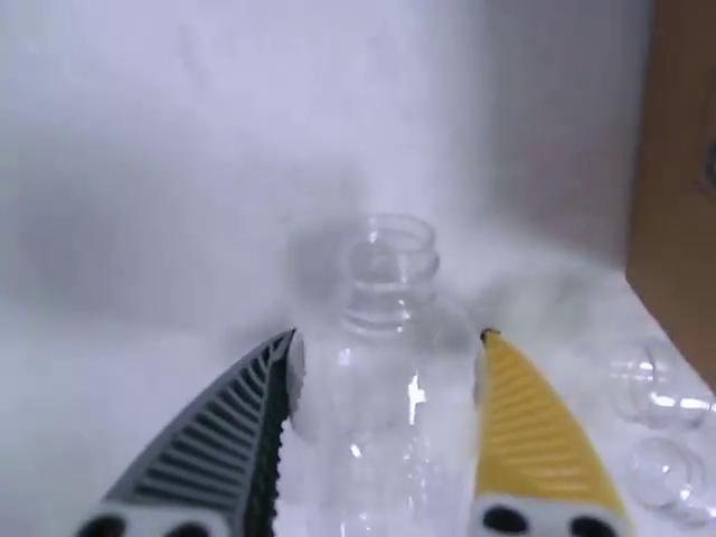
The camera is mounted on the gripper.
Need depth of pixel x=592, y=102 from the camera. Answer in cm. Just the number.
9.5
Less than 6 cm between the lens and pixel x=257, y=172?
no
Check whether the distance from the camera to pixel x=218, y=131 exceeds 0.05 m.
yes
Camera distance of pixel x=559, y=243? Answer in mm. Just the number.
113
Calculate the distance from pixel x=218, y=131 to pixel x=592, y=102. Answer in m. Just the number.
0.070
